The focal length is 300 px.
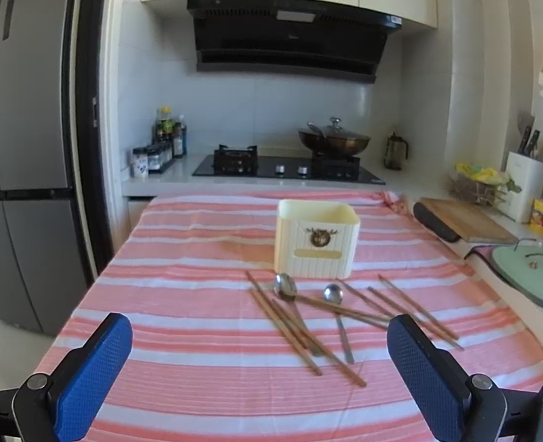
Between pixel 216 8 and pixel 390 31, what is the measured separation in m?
0.761

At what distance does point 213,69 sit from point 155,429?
4.776ft

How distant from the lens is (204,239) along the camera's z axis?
0.744 meters

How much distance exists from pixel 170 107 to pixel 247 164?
23.08 inches

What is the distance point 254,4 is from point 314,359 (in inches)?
47.62

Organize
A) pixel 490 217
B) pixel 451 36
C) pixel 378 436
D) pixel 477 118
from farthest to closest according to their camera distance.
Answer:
pixel 477 118, pixel 451 36, pixel 490 217, pixel 378 436

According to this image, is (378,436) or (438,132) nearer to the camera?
(378,436)

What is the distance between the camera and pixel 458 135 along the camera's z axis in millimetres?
1089

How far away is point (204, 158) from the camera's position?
139.9 cm

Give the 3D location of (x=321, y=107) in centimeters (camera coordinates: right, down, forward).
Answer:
(26.7, -59.9, 150.9)

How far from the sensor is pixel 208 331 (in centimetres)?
44.9

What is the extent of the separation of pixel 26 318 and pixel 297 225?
154.2 cm

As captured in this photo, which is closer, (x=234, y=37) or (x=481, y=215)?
(x=481, y=215)

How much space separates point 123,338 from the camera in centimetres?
9.8

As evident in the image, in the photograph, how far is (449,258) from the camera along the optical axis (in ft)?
2.321

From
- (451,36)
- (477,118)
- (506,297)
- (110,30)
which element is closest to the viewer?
(506,297)

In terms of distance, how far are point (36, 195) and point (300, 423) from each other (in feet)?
3.925

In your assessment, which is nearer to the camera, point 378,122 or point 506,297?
point 506,297

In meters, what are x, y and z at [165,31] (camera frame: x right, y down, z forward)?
(-0.542, -0.998, 1.295)

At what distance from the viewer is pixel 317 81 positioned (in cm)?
145.7

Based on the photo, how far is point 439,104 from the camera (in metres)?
1.118

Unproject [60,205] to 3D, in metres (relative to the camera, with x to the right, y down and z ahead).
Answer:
(-0.796, -0.063, 0.949)

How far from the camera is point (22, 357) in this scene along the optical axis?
103.8 centimetres
